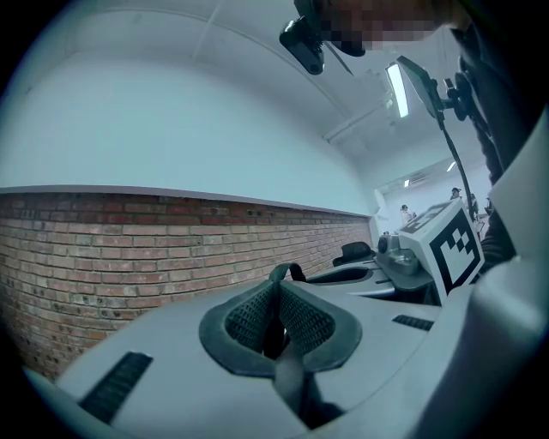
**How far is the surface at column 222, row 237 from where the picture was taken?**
About 2.4 feet.

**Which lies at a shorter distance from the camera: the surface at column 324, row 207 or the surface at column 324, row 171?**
The surface at column 324, row 207.

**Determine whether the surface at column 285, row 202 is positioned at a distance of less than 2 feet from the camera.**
No.

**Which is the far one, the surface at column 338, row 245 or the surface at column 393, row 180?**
The surface at column 393, row 180.

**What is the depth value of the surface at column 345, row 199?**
About 5.7 feet.

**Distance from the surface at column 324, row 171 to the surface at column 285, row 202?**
About 3.1 feet.

